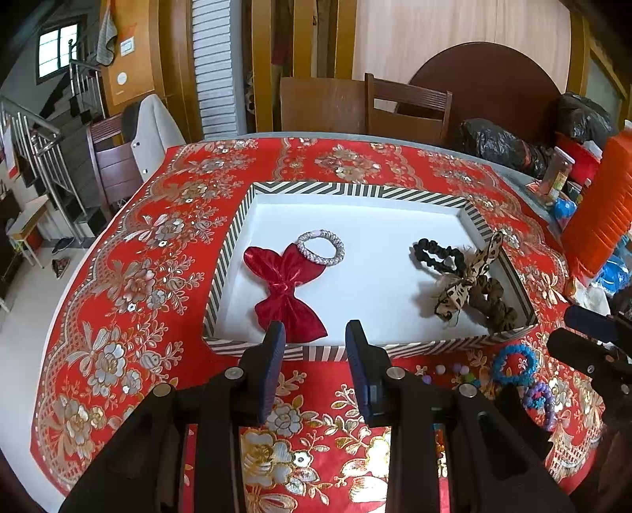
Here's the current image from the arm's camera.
Which lies at a shorter distance from the camera: the striped tray near 340,188 or the spot at 260,439?
[a] the spot at 260,439
[b] the striped tray near 340,188
a
For this image, determine the depth of the spot at 233,96.
[a] 1659 millimetres
[b] 3228 millimetres
[c] 6280 millimetres
[d] 853 millimetres
d
Distance of the spot at 357,132 from the lens?
[a] 562 millimetres
[b] 903 millimetres
[c] 349 millimetres
[d] 1453 millimetres
b
